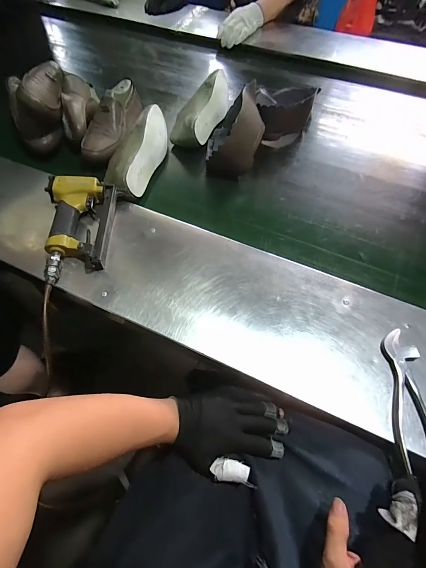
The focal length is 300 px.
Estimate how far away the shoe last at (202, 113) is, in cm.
75.5
